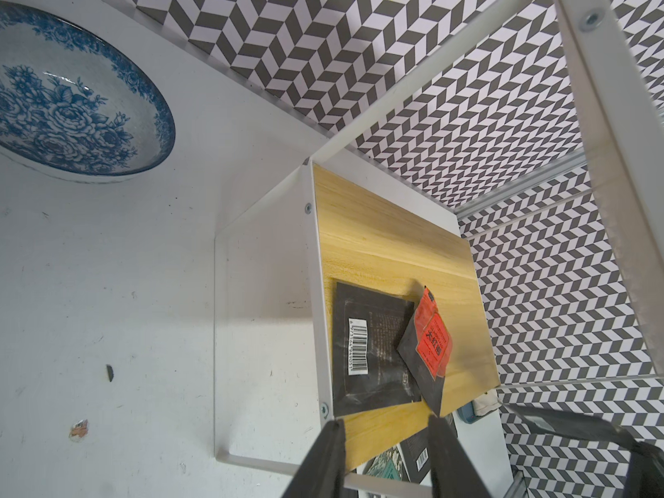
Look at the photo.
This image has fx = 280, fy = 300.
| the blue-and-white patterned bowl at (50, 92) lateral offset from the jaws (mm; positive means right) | -246 |
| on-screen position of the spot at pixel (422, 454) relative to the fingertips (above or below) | below |
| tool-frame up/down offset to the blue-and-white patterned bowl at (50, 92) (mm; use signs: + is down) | -102 |
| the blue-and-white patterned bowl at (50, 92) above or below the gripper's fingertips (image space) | above |
